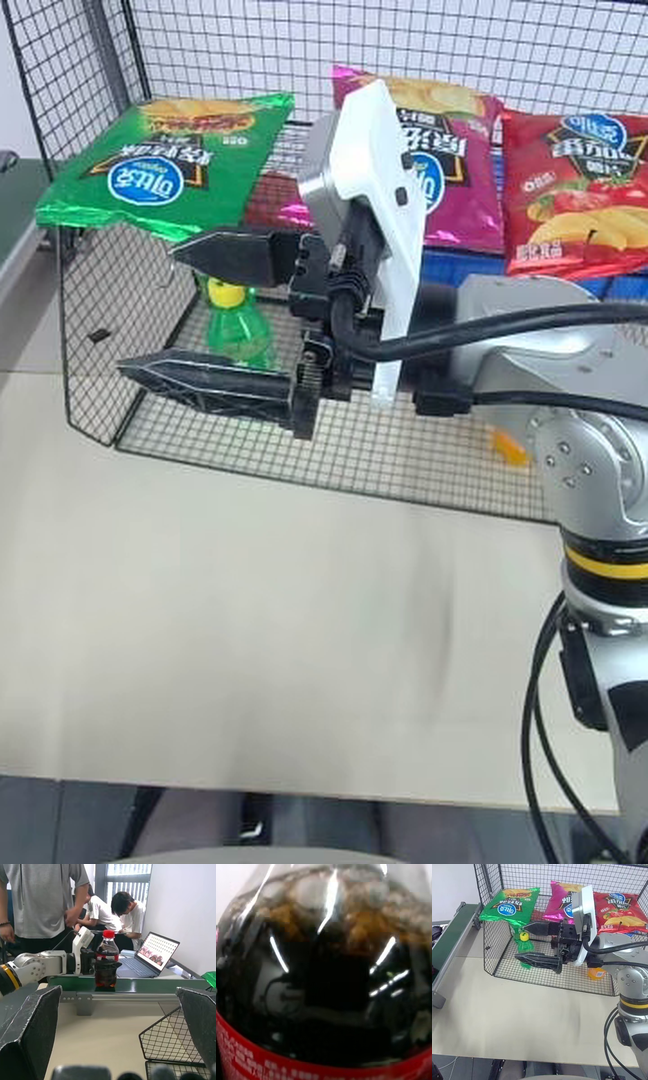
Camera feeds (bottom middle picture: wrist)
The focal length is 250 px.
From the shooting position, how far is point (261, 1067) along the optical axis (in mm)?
55

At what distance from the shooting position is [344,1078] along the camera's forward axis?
0.189 feet

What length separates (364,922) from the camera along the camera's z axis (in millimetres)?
60

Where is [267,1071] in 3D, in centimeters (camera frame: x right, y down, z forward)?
(-1.3, 2.3, 5.5)

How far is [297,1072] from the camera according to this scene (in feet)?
0.182

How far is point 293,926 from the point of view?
58 mm

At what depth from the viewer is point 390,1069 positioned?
60 mm

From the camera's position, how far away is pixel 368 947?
5.8 cm

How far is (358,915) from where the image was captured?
6.0 cm

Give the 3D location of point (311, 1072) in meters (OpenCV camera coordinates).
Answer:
(-0.003, 0.023, 0.056)

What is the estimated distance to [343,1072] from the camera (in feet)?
0.187
